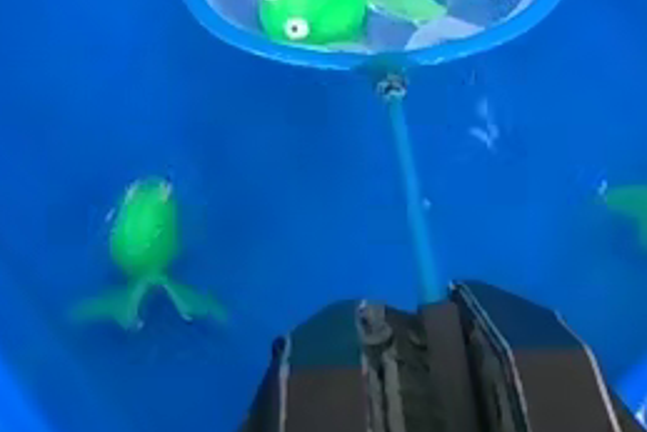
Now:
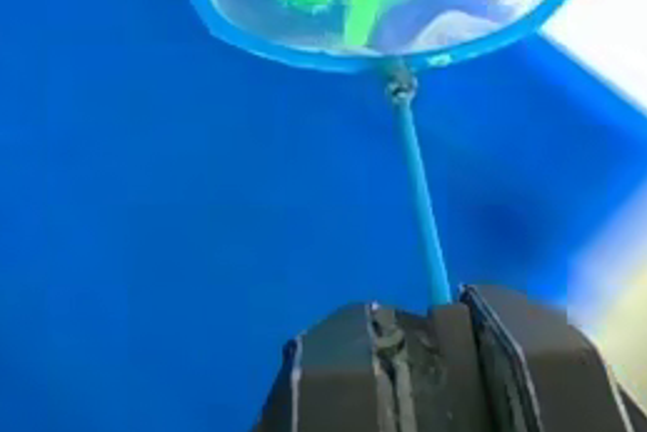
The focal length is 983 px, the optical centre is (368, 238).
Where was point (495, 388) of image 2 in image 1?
on the gripper
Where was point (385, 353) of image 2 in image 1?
on the gripper
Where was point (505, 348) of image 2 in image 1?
on the gripper
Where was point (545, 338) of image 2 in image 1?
on the gripper
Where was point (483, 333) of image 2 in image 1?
on the gripper
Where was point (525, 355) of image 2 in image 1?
on the gripper
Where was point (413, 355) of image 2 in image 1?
on the gripper
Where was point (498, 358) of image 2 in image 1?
on the gripper
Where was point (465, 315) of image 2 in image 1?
on the gripper
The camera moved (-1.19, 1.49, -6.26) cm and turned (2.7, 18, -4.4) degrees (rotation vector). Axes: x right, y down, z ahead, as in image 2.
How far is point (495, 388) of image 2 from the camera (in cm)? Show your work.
In image 1: it moves with the camera, so can't triangulate
Estimated depth ≈ 7.3 cm
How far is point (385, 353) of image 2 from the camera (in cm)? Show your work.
In image 1: it moves with the camera, so can't triangulate
Estimated depth ≈ 7.8 cm
